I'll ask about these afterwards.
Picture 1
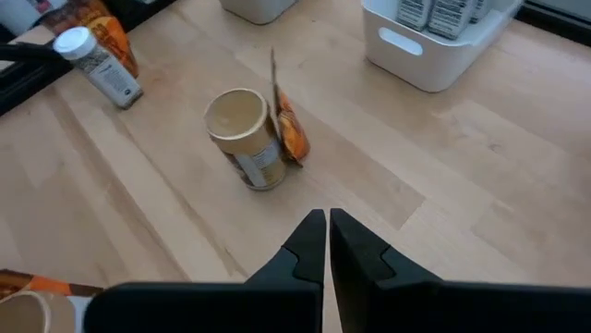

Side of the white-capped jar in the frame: left.
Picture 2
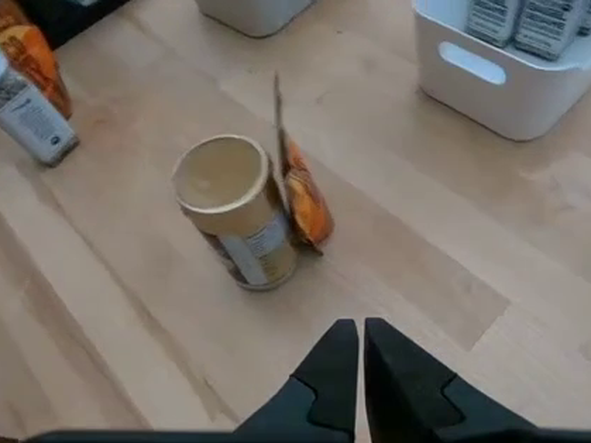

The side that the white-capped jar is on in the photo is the left.
